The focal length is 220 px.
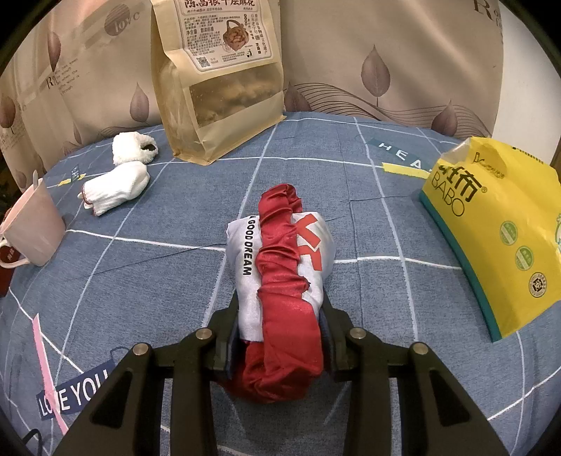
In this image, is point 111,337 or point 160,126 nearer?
point 111,337

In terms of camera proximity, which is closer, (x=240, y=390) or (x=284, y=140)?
(x=240, y=390)

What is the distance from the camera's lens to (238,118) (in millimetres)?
230

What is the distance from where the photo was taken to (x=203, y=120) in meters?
0.193

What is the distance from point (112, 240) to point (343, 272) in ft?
0.673

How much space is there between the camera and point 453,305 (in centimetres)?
10.9

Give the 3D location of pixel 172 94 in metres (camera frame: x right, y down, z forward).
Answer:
(-0.114, -0.153, 0.170)

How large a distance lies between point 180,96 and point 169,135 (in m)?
0.073

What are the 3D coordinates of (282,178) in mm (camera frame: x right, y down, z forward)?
(2, -57, 199)

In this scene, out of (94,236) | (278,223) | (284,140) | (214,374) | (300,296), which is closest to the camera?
(214,374)

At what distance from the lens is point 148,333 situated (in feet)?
0.358

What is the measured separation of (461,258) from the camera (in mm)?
126

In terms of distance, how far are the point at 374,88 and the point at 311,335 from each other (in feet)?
1.243

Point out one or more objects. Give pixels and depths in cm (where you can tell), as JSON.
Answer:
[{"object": "pink mug", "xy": [33, 224]}, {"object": "yellow tissue pack", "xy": [497, 231]}, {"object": "brown snack bag", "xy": [217, 77], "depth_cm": 17.7}, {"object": "blue bedsheet", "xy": [157, 280], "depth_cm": 13.4}]

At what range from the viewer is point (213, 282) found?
132 mm

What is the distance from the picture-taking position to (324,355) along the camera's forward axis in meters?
0.074

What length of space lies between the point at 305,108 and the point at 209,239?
0.296 meters

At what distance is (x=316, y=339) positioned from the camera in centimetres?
7.6
